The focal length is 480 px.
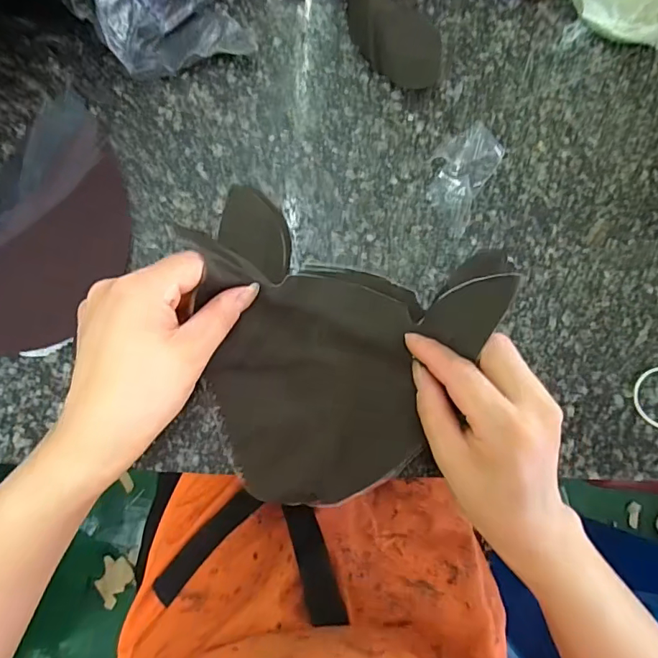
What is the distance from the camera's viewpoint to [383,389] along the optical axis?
304mm

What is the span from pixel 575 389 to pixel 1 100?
433 millimetres

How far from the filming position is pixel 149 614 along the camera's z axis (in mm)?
381

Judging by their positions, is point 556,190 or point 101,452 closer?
point 101,452

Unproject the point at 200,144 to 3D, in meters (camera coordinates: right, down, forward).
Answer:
(-0.088, -0.126, 0.328)

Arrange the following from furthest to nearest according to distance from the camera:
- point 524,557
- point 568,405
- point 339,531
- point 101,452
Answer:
point 339,531
point 568,405
point 524,557
point 101,452

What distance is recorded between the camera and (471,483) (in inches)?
10.45

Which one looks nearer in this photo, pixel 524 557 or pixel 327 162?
pixel 524 557

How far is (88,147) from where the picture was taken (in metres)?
0.320

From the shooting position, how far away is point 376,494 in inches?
16.47

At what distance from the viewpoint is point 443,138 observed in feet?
1.107

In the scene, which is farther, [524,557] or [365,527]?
[365,527]

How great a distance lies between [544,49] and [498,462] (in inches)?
11.70

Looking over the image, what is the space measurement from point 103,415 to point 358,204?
207 mm

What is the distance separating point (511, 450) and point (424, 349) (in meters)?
0.073

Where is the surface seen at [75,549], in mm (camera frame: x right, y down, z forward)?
(-528, 461, 1001)

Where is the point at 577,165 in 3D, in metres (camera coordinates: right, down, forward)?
(0.177, -0.116, 0.342)

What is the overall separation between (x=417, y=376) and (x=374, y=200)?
126 millimetres

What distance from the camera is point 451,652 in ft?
1.107

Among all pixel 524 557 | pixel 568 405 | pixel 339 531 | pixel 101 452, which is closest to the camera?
pixel 101 452

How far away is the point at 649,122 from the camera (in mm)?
348

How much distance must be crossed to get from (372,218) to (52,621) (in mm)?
1091

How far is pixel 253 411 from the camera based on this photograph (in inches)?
11.92
